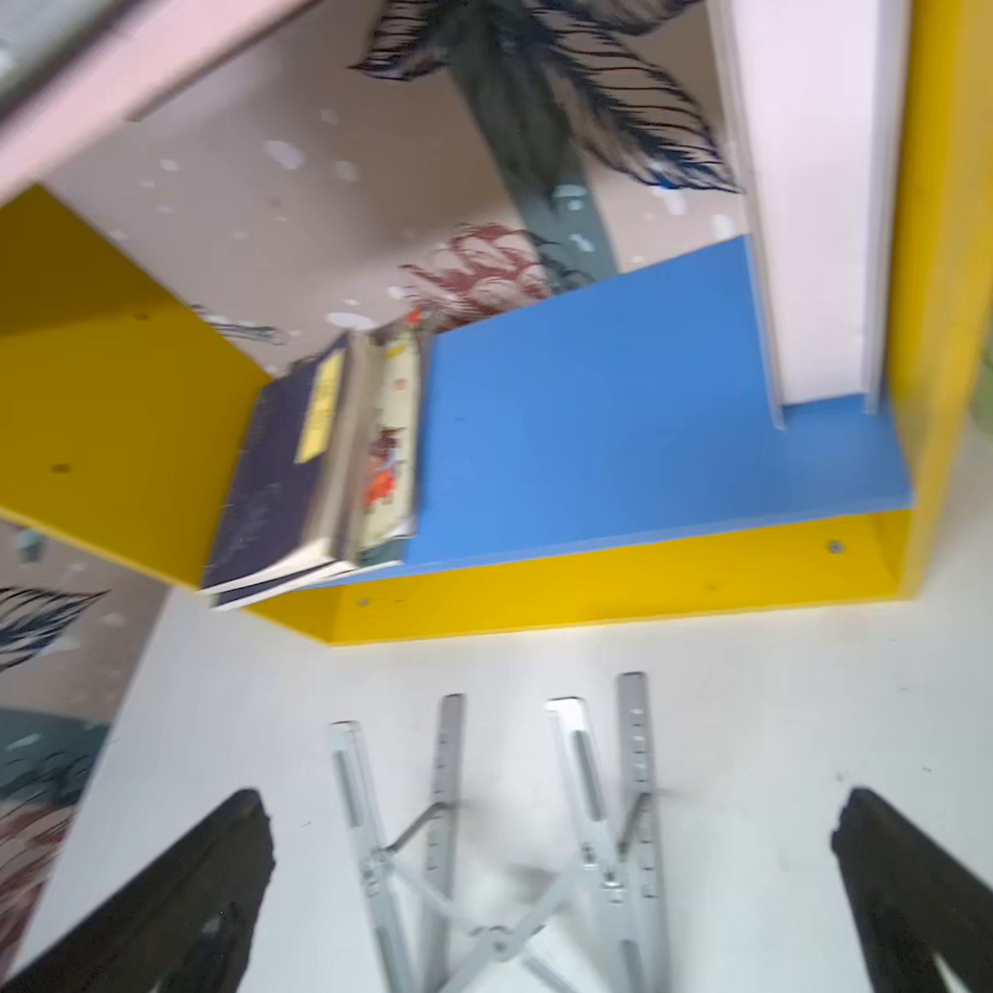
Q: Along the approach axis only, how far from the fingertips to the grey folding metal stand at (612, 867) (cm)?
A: 12.9 cm.
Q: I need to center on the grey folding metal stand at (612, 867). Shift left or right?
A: Right.
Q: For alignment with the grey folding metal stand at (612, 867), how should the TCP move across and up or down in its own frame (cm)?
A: 3.2 cm to the right, then 21.9 cm down.
